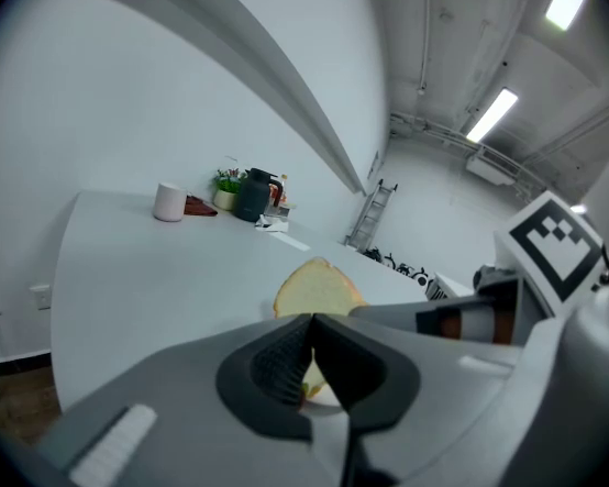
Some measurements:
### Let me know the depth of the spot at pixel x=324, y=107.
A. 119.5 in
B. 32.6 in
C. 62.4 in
B. 32.6 in

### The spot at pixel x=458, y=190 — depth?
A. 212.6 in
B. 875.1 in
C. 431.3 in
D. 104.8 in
D. 104.8 in

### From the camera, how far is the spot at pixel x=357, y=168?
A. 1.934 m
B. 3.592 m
A. 1.934 m

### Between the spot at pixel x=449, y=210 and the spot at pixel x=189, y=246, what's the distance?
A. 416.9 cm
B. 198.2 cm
A. 416.9 cm

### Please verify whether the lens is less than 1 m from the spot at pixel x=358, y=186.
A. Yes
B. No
B. No

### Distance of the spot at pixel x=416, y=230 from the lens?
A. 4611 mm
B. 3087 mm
B. 3087 mm

